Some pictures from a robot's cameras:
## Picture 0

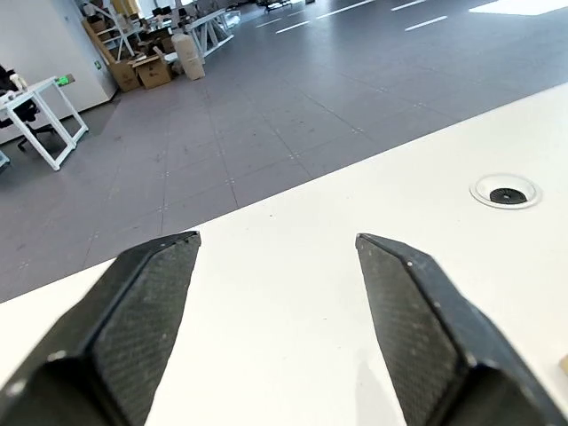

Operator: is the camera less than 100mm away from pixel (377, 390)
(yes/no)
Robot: No.
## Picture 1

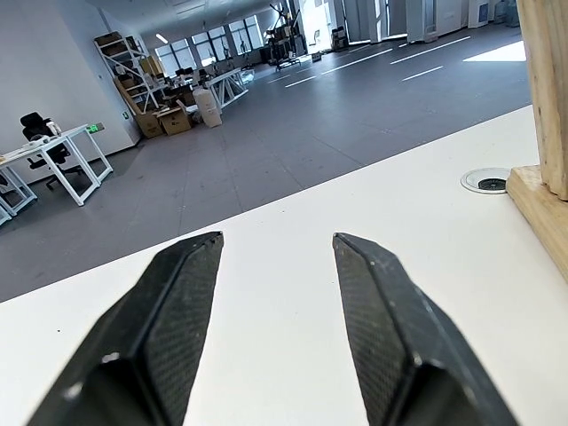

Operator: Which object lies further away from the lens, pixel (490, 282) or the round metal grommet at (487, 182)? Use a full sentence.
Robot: Of the pair pixel (490, 282) and the round metal grommet at (487, 182), the one farther out is the round metal grommet at (487, 182).
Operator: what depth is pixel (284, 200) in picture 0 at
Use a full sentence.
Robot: Relative to the camera, pixel (284, 200) in picture 0 sits at a depth of 375mm.
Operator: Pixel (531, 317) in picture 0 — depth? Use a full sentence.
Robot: Pixel (531, 317) in picture 0 has a depth from the camera of 201mm.
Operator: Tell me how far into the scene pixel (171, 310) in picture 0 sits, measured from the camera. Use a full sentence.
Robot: The estimated depth of pixel (171, 310) in picture 0 from the camera is 77mm.
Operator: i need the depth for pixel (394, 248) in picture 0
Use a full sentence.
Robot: In camera coordinates, pixel (394, 248) in picture 0 has a depth of 75mm.
